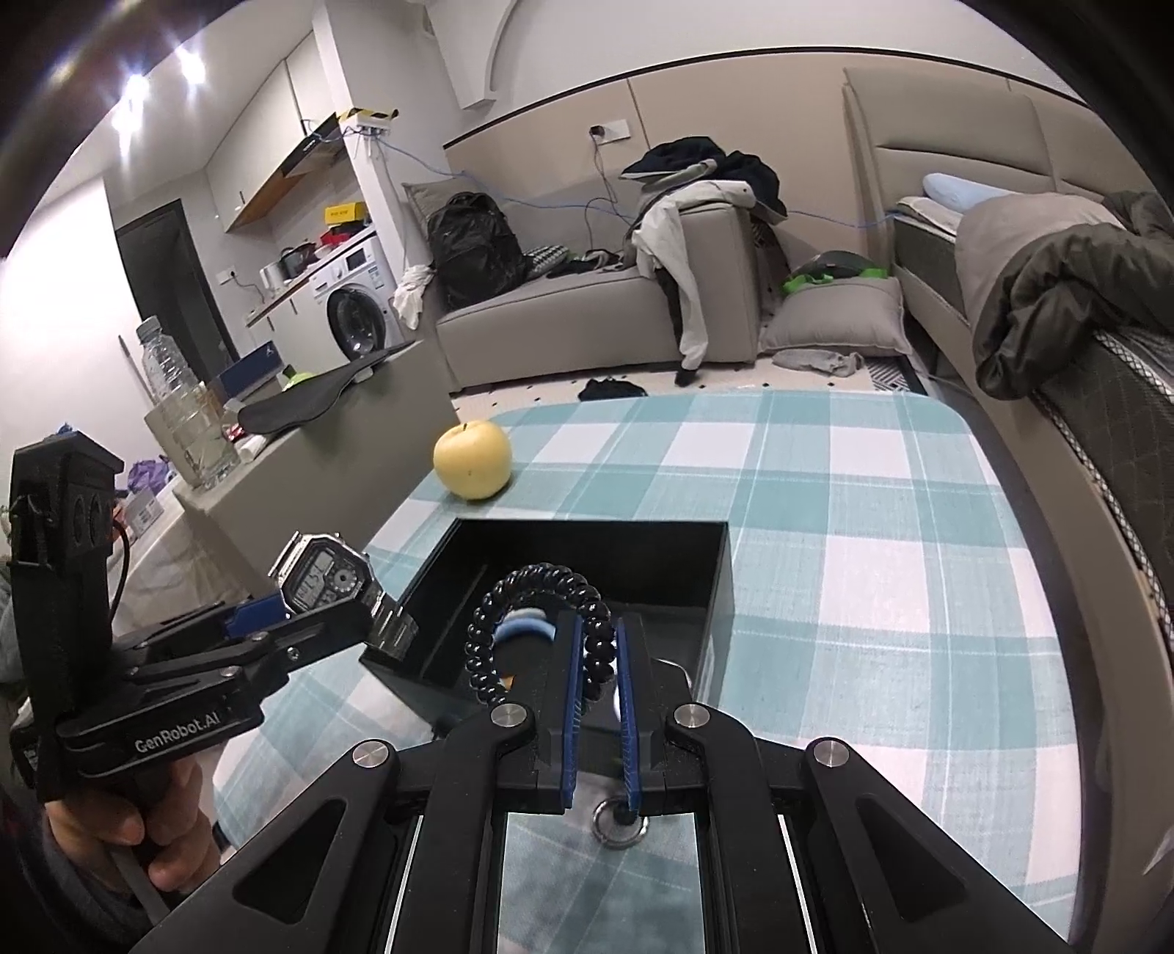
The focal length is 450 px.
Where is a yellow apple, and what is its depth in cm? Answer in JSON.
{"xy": [470, 459], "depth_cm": 39.4}
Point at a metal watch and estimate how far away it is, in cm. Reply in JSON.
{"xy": [315, 571], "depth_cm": 15.8}
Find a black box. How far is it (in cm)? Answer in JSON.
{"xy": [670, 574], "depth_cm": 25.5}
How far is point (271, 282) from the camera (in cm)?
200.5
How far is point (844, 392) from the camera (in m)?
0.420
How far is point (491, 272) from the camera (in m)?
1.473
